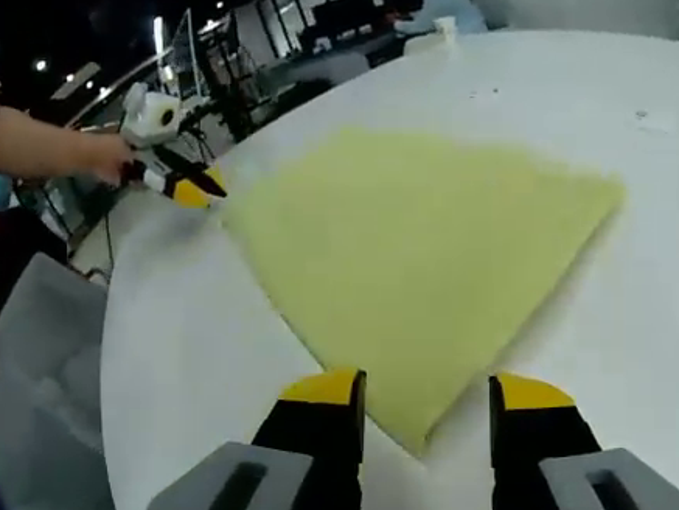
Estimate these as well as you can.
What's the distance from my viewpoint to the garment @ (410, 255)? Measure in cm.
Approx. 21.0 centimeters.

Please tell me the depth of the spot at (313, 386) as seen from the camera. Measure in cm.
Approx. 10.2 centimeters.

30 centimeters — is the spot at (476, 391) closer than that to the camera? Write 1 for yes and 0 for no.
1

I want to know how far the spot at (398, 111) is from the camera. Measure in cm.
Approx. 43.7 centimeters.

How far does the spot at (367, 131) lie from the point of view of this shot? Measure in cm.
Approx. 41.9 centimeters.

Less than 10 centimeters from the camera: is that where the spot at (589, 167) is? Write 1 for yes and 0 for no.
0

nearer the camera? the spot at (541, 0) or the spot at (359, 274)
The spot at (359, 274).

